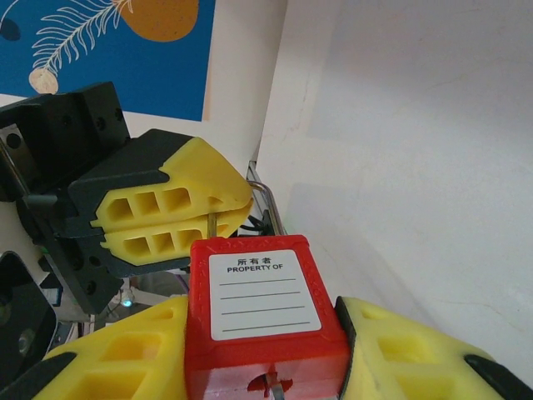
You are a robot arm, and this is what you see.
Query: Sideways adjustment for the padlock at x=265, y=333 in millimetres? A rough figure will do. Reply in plain English.
Result: Roughly 1 millimetre left for the padlock at x=265, y=333.
